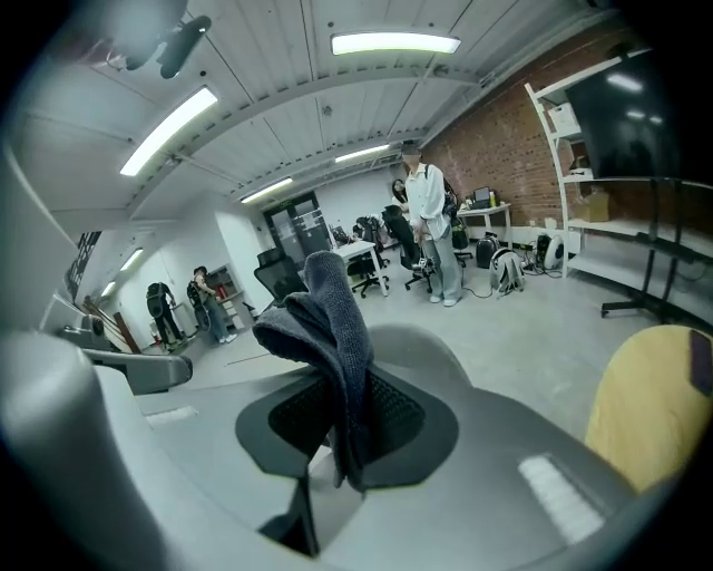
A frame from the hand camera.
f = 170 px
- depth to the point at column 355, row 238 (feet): 10.4
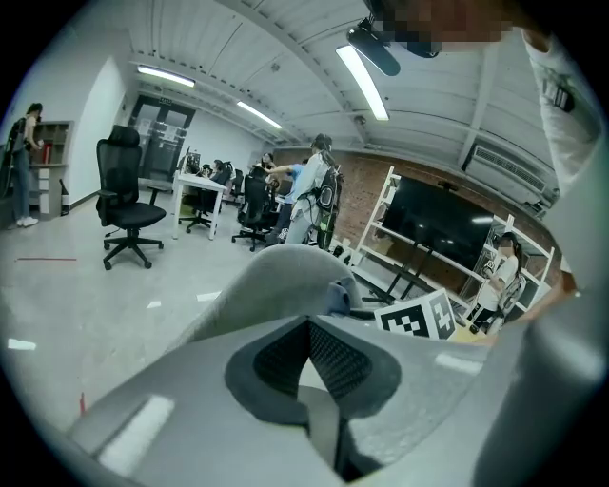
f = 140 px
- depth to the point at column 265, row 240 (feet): 7.5
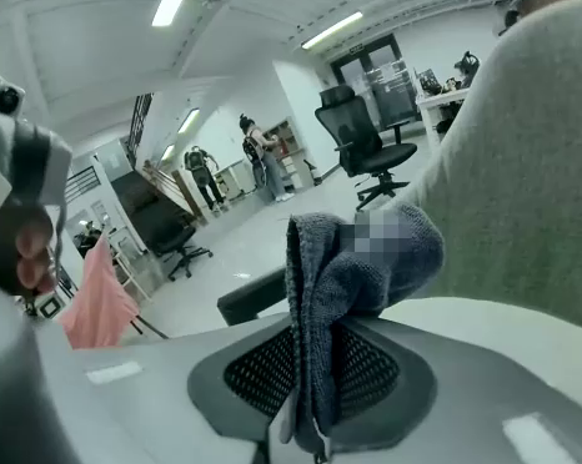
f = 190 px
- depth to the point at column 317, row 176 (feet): 10.6
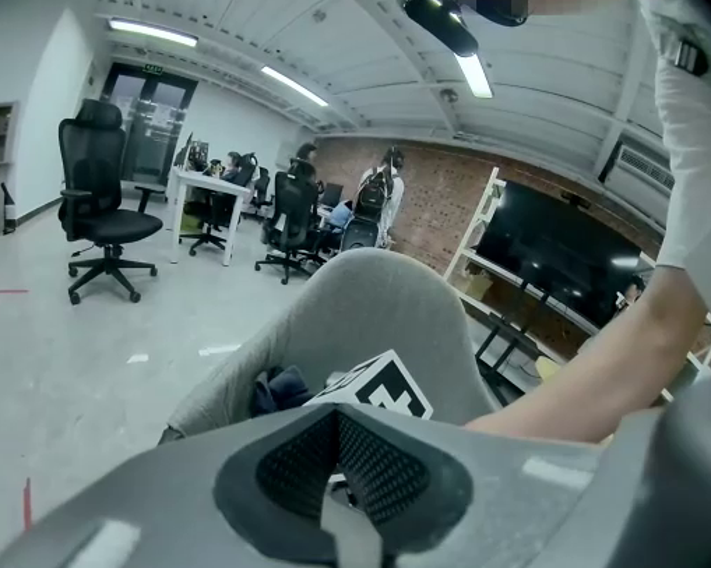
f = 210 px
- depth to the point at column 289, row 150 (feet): 14.4
